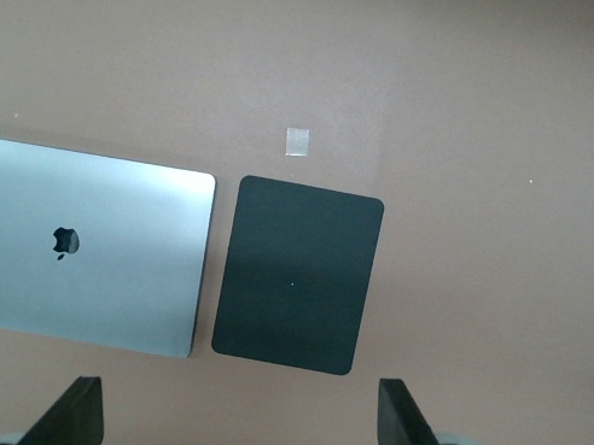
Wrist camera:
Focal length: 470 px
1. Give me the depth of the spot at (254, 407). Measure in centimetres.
54.6
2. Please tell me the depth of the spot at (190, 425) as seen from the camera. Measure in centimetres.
54.5
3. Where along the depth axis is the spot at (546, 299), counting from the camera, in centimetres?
55.2
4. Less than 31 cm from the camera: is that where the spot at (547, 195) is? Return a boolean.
False
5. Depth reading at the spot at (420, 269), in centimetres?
54.0
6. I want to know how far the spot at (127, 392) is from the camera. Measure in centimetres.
53.7
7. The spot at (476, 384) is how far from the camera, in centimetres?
55.8
